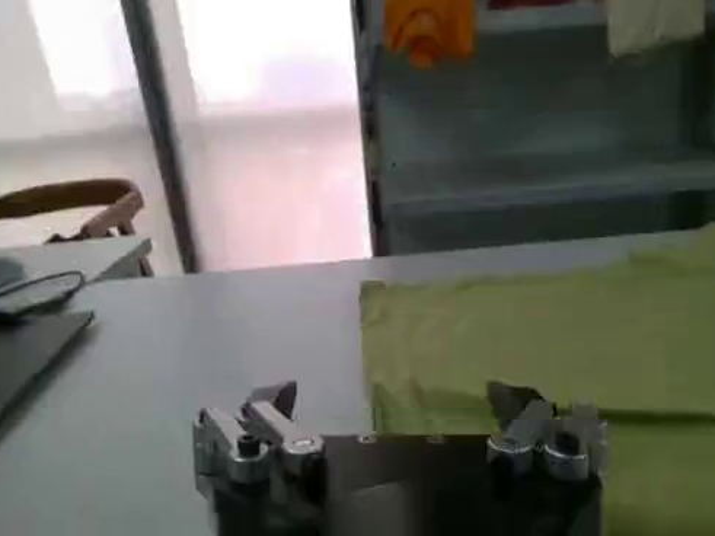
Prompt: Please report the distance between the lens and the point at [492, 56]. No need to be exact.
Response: Approximately 1.3 metres.

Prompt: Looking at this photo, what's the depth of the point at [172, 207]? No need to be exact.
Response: Approximately 1.7 metres.

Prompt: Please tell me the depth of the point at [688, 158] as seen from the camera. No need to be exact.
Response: Approximately 1.2 metres.

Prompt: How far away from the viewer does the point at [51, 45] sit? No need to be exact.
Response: Approximately 1.6 metres.

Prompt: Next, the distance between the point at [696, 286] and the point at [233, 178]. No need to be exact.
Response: Approximately 1.5 metres.

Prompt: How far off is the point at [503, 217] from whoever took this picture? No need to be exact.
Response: Approximately 1.4 metres.

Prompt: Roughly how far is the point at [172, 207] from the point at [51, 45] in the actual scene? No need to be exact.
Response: Approximately 0.6 metres.

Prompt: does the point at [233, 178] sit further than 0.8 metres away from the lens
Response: Yes.

